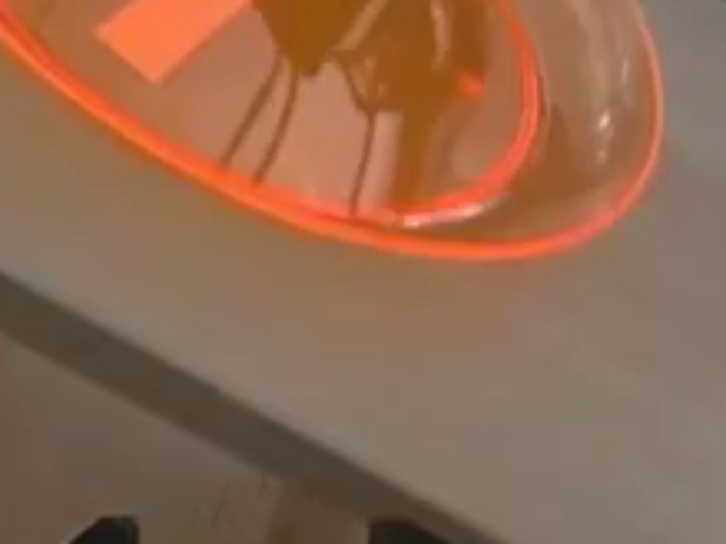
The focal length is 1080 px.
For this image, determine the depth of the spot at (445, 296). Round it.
about 0.17 m

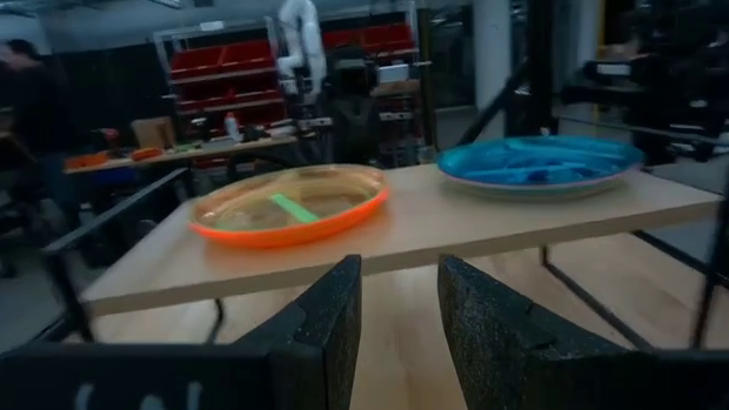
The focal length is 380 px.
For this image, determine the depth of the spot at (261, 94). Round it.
about 3.84 m

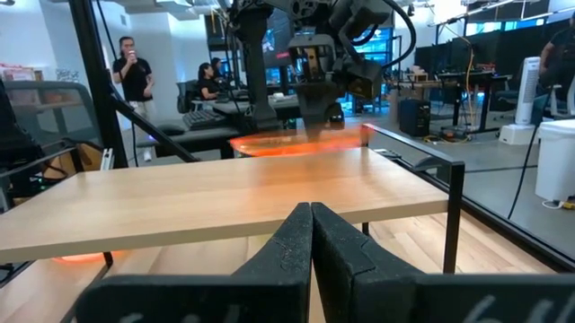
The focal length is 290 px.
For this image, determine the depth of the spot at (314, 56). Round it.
about 0.39 m

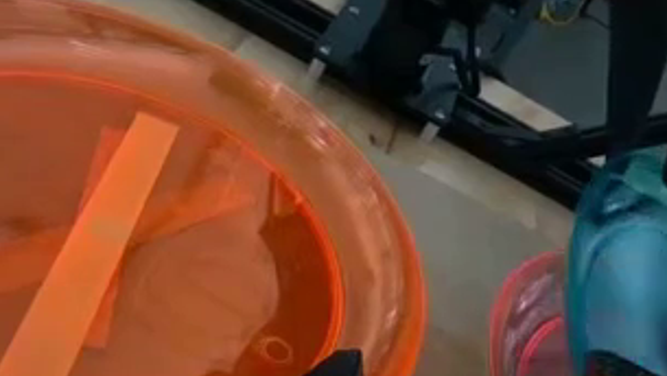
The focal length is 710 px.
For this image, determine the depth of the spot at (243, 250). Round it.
about 0.19 m

